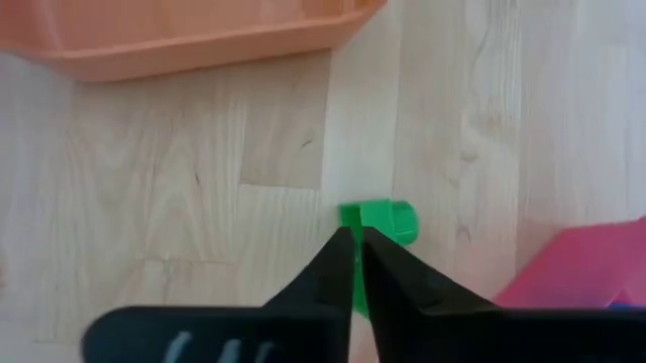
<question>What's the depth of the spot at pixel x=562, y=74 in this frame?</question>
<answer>23.8 centimetres</answer>
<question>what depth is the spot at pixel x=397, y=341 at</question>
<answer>6.8 centimetres</answer>
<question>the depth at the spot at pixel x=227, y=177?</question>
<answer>18.6 centimetres</answer>
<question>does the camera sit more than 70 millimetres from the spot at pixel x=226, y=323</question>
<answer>No</answer>
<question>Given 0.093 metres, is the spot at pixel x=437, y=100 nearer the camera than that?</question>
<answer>No</answer>
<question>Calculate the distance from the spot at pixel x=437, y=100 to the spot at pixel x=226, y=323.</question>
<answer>21.3 centimetres</answer>
